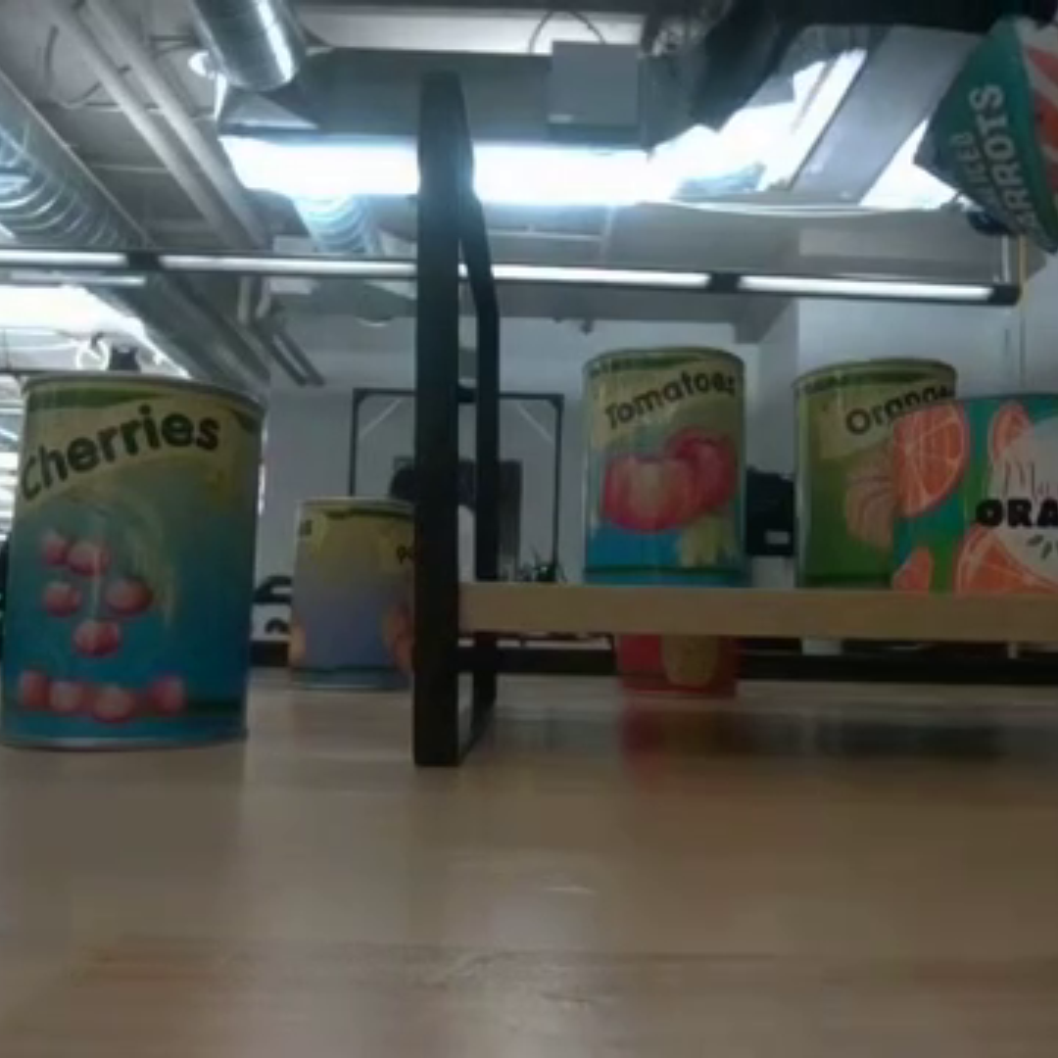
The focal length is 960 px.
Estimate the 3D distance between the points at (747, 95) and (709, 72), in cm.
3.1
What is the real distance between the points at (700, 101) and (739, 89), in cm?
1.9
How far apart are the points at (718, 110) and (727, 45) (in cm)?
2.7
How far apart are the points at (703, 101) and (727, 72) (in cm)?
1.8
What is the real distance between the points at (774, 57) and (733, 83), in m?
0.05
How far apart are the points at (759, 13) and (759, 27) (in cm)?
0.6
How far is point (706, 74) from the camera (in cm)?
35.9
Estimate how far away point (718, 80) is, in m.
0.36
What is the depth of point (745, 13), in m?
0.36
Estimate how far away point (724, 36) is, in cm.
34.6
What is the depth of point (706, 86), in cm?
36.3
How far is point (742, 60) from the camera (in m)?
0.35
